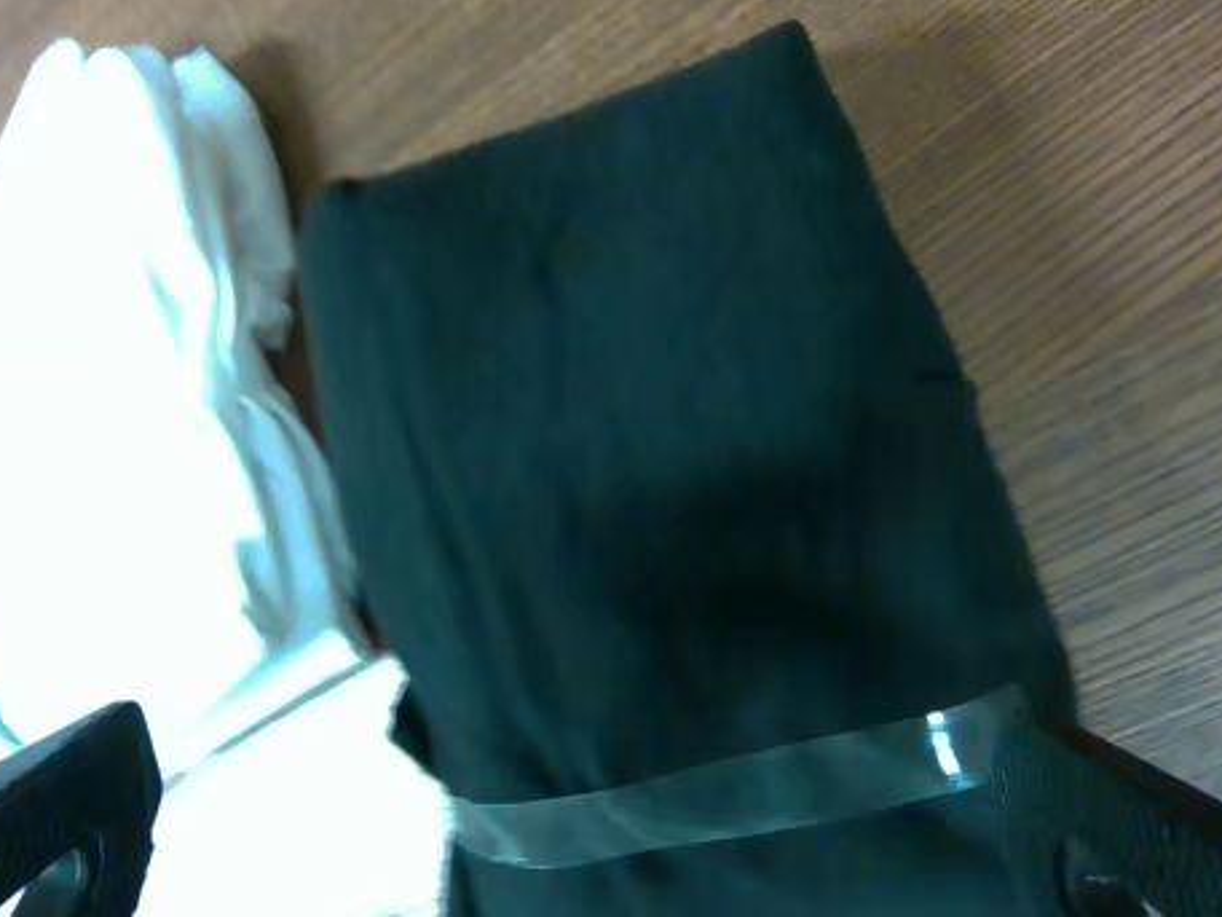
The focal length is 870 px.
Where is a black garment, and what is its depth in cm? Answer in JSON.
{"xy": [695, 567], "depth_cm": 13.1}
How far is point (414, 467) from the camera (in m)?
0.14
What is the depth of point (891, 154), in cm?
18.1
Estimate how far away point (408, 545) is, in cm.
14.1
